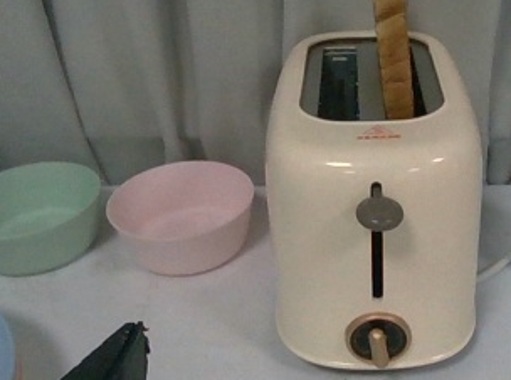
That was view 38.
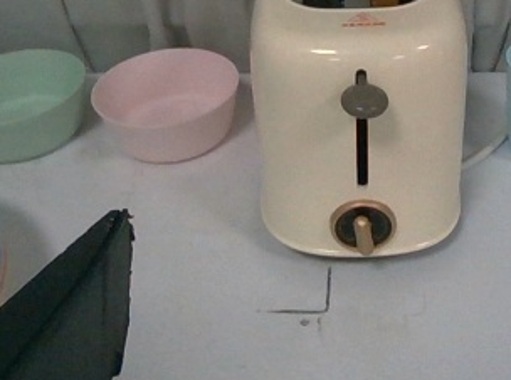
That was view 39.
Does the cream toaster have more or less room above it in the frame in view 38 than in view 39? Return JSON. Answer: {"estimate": "more"}
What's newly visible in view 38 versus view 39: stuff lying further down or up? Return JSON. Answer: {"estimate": "up"}
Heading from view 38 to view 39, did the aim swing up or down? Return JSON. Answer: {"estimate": "down"}
